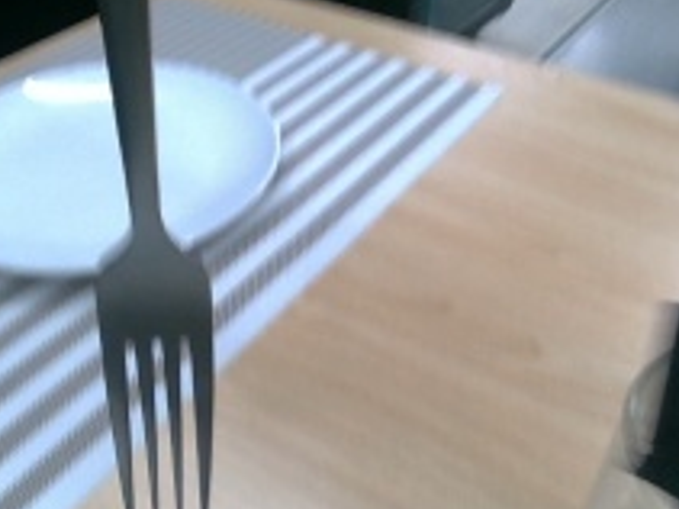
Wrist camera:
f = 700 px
From where the camera is, is the fork at pixel 152,297 the more distant one compared to point 632,227? Return a boolean.
false

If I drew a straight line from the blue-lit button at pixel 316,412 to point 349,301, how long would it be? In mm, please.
The camera can't see the blue-lit button from here.

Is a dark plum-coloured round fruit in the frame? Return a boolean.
false

